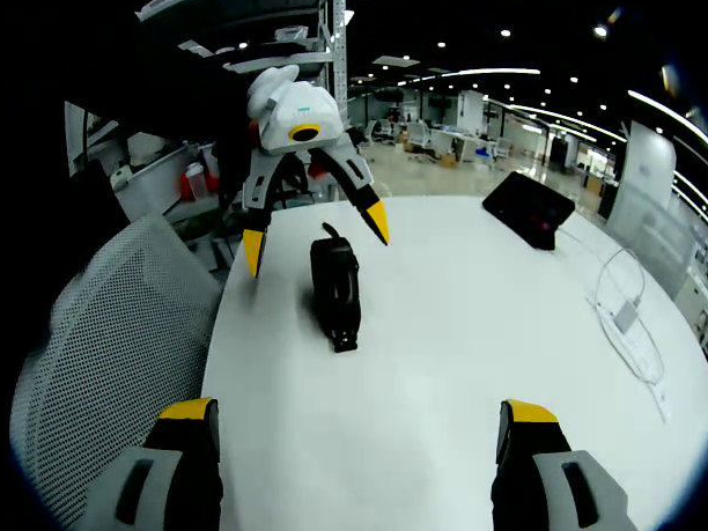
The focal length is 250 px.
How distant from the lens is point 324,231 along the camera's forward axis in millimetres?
450

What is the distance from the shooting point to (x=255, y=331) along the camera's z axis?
261mm

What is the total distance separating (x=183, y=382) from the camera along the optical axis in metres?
0.200

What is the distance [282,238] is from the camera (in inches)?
17.08

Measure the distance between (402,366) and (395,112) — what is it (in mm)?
5904

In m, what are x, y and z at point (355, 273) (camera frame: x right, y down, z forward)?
(0.002, 0.008, 0.239)

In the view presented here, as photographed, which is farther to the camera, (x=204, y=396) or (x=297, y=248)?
(x=297, y=248)

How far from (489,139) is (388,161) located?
2.242 meters

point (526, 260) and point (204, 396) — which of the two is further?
point (526, 260)

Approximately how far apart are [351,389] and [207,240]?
4.631ft

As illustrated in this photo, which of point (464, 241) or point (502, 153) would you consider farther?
point (502, 153)

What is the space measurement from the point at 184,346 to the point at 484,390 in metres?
0.330

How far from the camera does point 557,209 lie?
38.0cm

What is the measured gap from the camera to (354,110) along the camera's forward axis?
190.55 inches

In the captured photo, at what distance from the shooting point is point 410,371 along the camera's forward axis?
216 millimetres

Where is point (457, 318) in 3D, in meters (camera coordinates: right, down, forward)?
(0.123, 0.062, 0.268)

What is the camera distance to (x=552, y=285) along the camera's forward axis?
311mm

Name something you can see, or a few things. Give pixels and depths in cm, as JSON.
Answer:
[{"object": "tape measure", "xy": [334, 289], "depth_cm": 23.5}]
